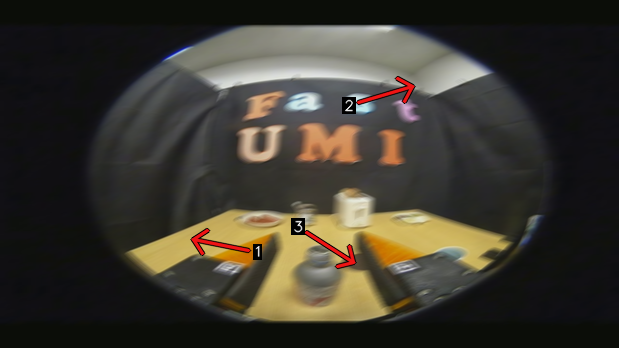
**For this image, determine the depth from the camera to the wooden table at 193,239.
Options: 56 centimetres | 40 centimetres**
40 centimetres

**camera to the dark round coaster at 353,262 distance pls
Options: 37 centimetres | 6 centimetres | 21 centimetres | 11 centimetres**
37 centimetres

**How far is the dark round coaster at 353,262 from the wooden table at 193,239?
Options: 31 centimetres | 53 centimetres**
53 centimetres

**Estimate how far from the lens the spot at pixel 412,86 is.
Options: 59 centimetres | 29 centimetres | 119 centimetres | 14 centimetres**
119 centimetres

